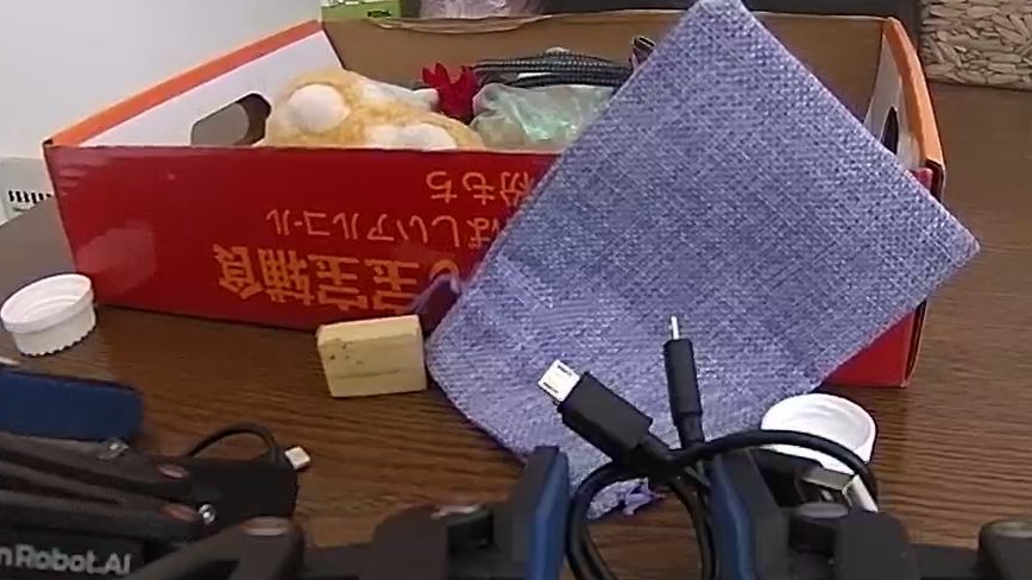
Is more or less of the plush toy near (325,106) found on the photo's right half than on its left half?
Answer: less
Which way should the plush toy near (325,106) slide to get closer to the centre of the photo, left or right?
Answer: right
